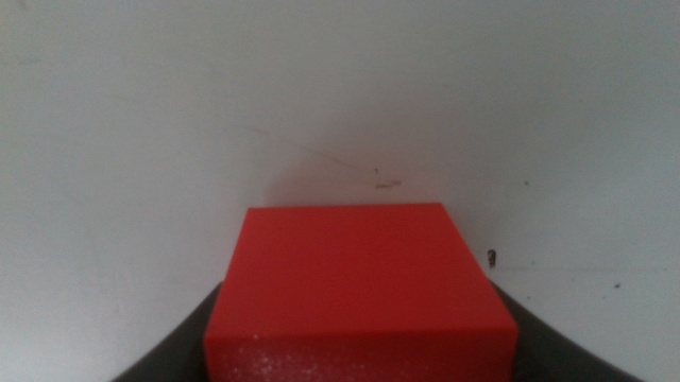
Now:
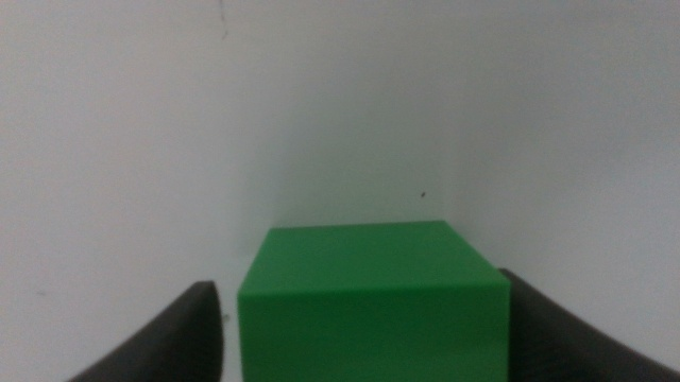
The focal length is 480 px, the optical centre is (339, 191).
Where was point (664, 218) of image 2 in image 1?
out of view
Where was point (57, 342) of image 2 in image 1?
out of view
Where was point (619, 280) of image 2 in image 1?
out of view
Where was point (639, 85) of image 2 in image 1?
out of view
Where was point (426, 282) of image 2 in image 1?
moved
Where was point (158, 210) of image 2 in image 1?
out of view
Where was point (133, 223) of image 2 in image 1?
out of view
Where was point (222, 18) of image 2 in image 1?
out of view
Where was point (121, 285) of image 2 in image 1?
out of view
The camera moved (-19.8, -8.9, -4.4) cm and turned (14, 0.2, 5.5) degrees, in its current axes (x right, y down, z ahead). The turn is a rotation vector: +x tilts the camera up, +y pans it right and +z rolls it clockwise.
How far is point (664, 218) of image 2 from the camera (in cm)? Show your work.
Same point in image 1: out of view, so can't triangulate
Estimated depth ≈ 14.5 cm
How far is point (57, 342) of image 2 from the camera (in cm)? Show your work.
Same point in image 1: out of view, so can't triangulate
Estimated depth ≈ 14.0 cm
